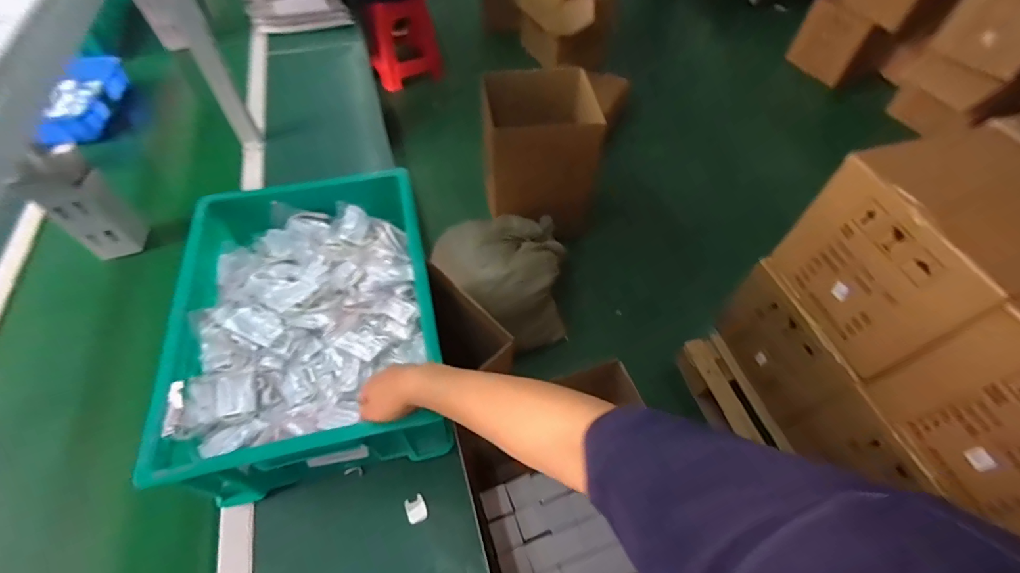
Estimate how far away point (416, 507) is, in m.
0.626
